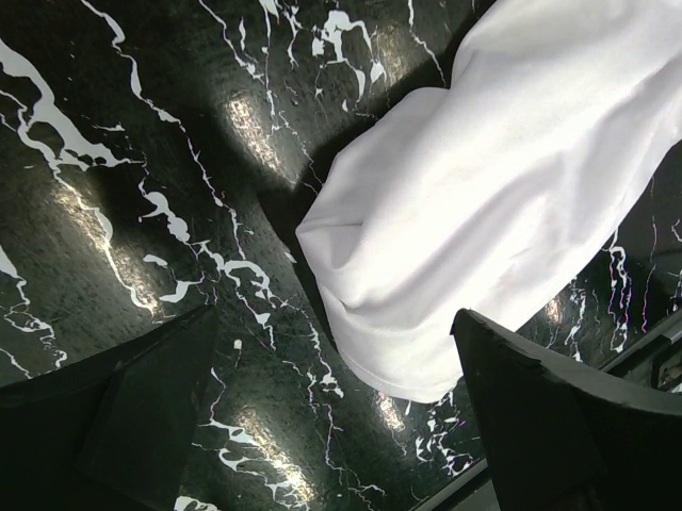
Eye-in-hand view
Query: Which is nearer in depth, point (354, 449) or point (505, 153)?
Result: Point (505, 153).
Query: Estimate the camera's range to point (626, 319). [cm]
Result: Around 41.6cm.
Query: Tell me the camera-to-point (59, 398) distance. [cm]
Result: Around 6.7cm.
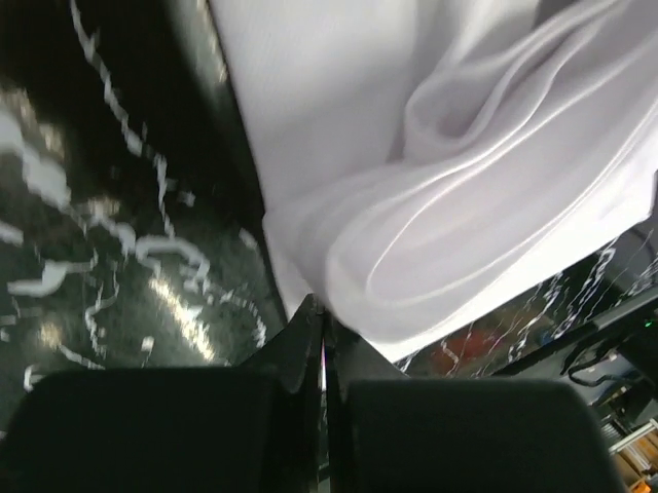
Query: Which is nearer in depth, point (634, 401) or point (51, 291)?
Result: Point (51, 291).
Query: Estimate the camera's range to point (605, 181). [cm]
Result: Around 19.4cm.
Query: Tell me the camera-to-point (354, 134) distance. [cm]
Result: Around 13.1cm.
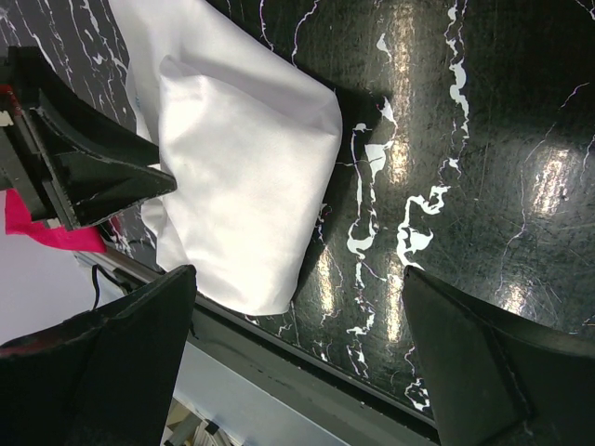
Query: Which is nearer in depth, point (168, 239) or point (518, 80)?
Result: Point (518, 80).
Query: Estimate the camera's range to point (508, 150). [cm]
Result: Around 17.5cm.
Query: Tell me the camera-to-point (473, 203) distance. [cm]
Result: Around 20.0cm.
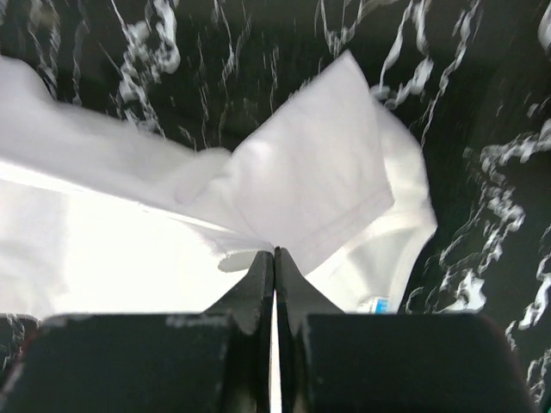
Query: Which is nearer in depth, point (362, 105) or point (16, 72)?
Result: Point (362, 105).
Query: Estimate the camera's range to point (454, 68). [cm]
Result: Around 25.4cm.
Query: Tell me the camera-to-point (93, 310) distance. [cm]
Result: Around 40.8cm.
